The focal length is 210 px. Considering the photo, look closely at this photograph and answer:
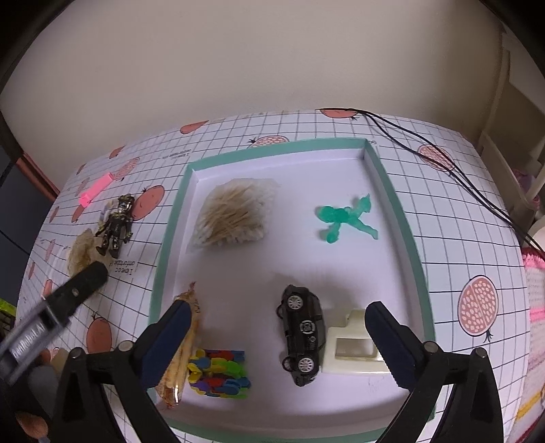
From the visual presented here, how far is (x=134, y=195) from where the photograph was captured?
294 millimetres

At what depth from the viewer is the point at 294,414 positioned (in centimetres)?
11.8

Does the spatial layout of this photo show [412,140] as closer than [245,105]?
Yes

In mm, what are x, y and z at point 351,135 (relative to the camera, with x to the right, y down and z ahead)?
(107, -142, 266)

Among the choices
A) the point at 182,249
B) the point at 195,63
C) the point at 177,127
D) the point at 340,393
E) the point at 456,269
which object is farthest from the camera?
the point at 177,127

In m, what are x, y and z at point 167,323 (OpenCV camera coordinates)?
(-0.047, 0.038, 0.075)

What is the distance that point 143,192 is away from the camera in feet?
0.955

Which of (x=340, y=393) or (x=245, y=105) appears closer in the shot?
(x=340, y=393)

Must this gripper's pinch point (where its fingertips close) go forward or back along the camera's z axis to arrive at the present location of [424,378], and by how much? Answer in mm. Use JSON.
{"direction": "back", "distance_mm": 84}

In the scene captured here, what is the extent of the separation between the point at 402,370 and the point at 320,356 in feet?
0.228

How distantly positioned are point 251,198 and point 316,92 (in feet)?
0.933

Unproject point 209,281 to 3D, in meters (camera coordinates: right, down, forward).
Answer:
(-0.064, 0.044, 0.191)

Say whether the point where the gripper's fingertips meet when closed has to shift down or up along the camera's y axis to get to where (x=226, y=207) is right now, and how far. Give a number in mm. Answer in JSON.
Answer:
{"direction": "up", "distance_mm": 62}

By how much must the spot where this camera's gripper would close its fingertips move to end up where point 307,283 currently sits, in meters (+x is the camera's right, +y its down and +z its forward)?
(0.024, 0.004, 0.043)

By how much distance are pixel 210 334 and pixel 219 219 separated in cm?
10.6

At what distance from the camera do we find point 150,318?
153 millimetres

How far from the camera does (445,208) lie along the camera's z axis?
183 mm

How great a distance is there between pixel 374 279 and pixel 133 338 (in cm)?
25.1

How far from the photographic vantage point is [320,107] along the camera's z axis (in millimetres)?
345

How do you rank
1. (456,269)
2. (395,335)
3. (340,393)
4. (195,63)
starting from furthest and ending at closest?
(195,63) → (456,269) → (340,393) → (395,335)

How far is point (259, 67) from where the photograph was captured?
0.975 ft

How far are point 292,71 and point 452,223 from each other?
35.3cm

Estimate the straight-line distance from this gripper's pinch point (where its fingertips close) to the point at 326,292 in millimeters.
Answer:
54

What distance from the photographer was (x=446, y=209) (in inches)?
7.17

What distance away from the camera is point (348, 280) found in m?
0.165

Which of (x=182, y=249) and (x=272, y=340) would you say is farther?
(x=182, y=249)

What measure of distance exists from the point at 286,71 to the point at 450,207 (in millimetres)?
345
